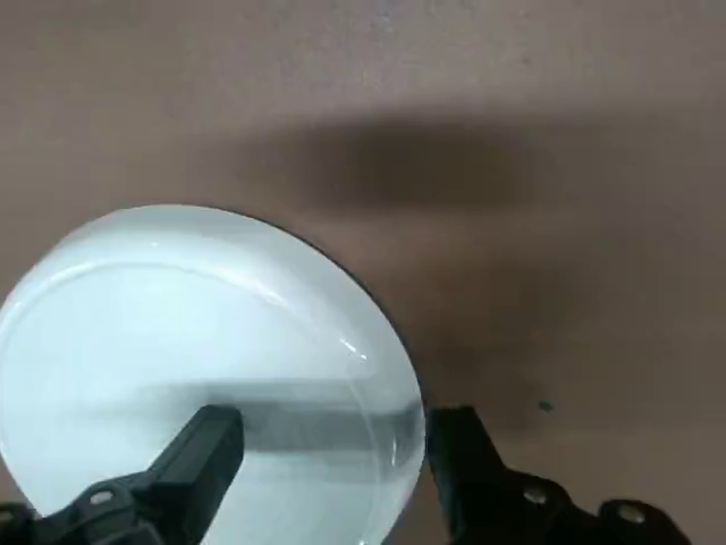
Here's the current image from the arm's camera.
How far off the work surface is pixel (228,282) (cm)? ~2.8 cm.
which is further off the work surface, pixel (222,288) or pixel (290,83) Pixel (222,288).
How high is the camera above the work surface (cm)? ~14.7 cm.
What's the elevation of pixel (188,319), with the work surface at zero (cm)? ~2.9 cm.
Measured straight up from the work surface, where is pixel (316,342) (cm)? ~2.6 cm.
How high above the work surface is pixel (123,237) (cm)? ~2.5 cm.
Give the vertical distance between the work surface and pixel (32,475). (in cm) ~2.7 cm.
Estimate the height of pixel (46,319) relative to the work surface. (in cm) ~2.7 cm.
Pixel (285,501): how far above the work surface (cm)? ~2.8 cm.
